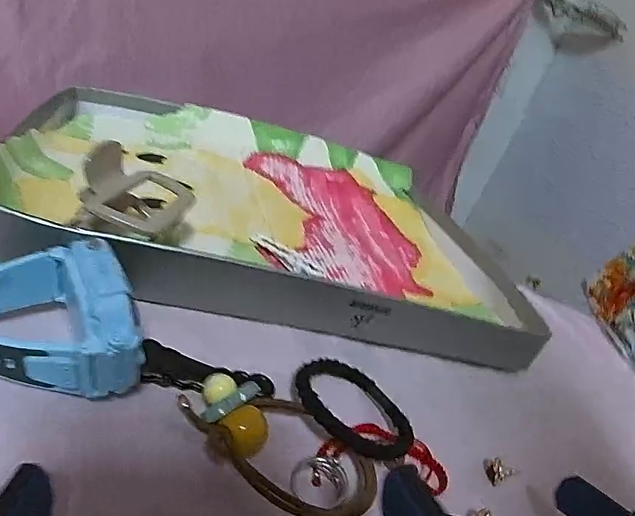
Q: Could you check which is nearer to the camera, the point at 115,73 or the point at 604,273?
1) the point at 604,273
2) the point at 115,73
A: 2
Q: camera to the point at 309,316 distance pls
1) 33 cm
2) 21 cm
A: 2
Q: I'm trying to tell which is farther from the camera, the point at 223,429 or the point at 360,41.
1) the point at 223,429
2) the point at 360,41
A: 2
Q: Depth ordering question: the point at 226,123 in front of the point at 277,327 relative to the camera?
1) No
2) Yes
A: 1
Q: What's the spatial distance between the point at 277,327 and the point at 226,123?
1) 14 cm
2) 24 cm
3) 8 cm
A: 2
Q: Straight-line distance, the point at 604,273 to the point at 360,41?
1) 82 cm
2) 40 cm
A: 1
